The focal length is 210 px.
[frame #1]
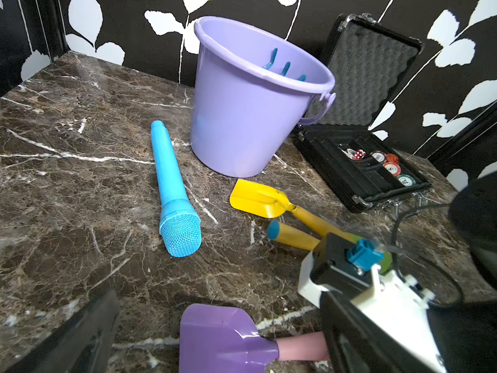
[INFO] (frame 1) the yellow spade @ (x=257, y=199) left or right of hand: right
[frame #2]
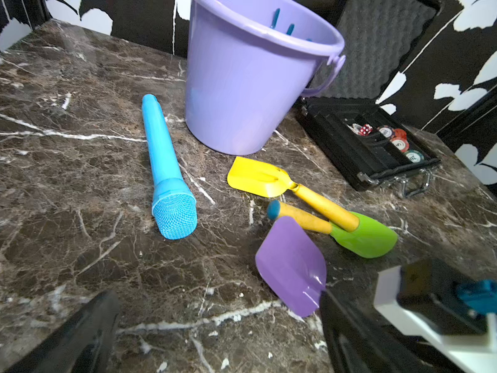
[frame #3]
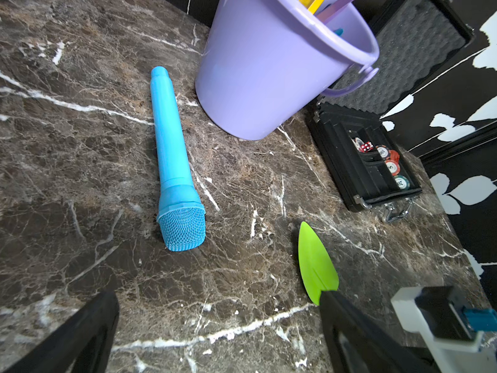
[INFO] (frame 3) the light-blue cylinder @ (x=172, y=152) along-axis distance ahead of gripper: 15.5 cm
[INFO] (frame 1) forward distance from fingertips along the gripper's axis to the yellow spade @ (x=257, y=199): 21.4 cm
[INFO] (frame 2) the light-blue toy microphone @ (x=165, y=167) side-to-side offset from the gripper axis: 6.1 cm to the left
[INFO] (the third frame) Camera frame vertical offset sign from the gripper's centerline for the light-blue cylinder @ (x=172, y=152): up
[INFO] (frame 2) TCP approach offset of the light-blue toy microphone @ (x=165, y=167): 16.3 cm
